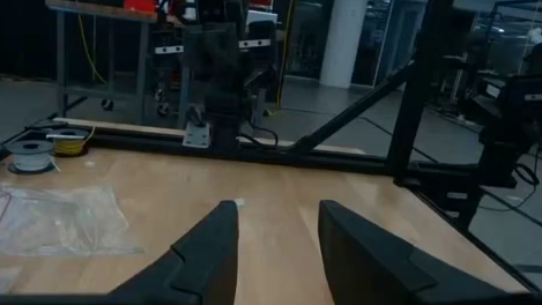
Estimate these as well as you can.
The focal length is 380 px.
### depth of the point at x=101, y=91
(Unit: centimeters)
305.0 centimetres.

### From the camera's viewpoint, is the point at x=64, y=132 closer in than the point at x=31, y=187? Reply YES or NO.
NO.

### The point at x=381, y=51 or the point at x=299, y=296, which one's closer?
The point at x=299, y=296.

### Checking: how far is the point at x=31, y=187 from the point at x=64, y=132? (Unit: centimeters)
18.1 centimetres.

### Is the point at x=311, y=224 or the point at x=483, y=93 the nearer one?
The point at x=311, y=224.

